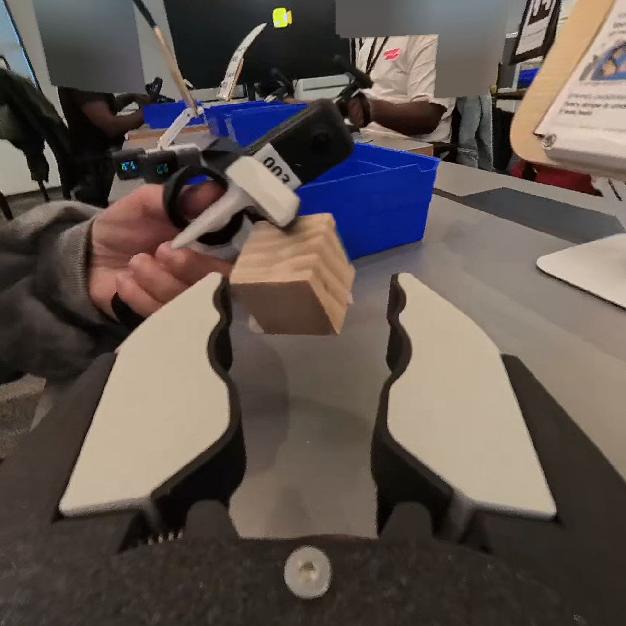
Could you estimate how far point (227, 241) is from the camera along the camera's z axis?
22.5 centimetres

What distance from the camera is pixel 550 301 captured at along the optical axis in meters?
0.362

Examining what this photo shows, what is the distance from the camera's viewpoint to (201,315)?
0.103 m

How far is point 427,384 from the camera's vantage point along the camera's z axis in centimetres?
8.3

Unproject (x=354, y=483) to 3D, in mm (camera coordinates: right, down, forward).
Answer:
(24, 97, 224)

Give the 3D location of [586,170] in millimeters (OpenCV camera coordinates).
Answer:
(236, -123, 329)

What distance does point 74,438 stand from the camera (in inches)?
2.79

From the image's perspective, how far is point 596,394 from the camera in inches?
10.36

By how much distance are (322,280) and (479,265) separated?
1.115 feet

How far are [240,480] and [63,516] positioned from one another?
0.099 feet

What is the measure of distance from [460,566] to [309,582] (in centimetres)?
2.0

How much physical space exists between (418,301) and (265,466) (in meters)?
0.171

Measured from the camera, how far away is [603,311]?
0.342 m

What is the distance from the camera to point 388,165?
550mm

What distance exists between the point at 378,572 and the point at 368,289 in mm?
373

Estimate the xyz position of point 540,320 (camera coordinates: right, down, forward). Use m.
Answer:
(0.201, 0.006, 0.340)

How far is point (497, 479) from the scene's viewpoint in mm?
65
